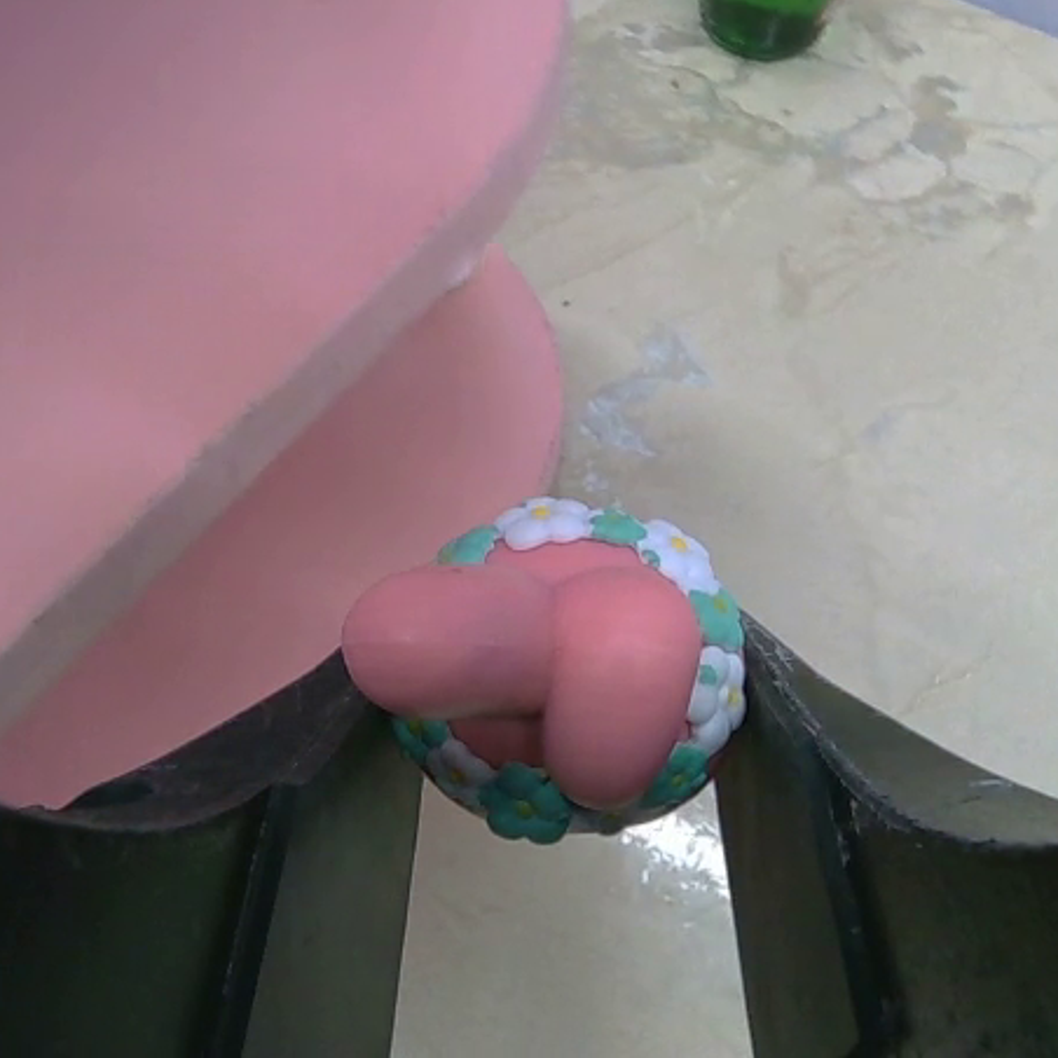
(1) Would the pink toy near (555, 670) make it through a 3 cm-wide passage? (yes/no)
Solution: No.
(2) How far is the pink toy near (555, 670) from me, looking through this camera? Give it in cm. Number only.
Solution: 9.5
